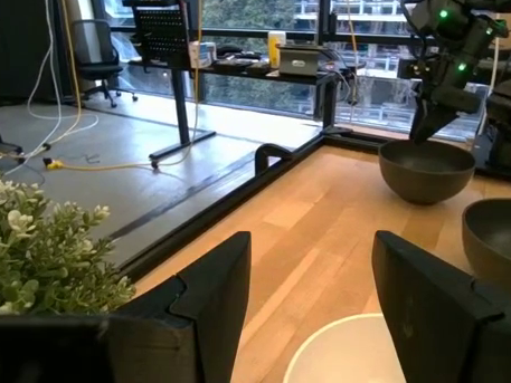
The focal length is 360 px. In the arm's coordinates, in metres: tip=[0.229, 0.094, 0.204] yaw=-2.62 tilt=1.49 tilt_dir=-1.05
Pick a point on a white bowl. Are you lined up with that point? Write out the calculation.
White bowl: pixel (351, 350)
Where the gripper would land if it went straight down: below the image
Offset right in the image: about 0.045 m
Offset up in the image: about 0.102 m
Image right, in the arm's axes = (cos(yaw), sin(yaw)) = (cos(-2.62), sin(-2.62)) = (-0.867, -0.498)
Image up, in the arm's axes = (-sin(yaw), cos(yaw)) = (0.498, -0.867)
Move = offset right * image right + offset up * image up = 0.045 * (-0.867, -0.498) + 0.102 * (0.498, -0.867) = (0.012, -0.111) m
Goal = tip + move = (0.229, 0.094) + (0.012, -0.111) = (0.241, -0.017) m
Distance to move = sqrt(0.012^2 + (-0.111)^2) = 0.112 m
Lined up (within 0.02 m)? 0.112 >= 0.02, so no
